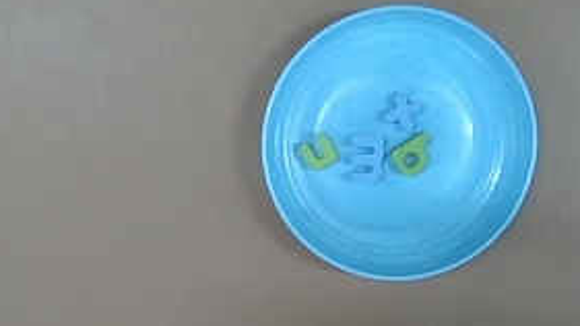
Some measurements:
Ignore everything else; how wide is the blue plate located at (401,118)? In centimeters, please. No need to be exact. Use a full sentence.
The blue plate located at (401,118) has a width of 20 centimeters.
